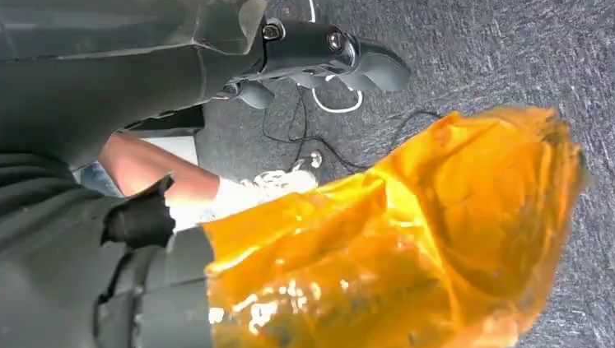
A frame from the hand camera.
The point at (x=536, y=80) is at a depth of 46.7cm.
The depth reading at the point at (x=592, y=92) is 41.9cm.
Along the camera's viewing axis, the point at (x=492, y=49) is 50.8cm out.
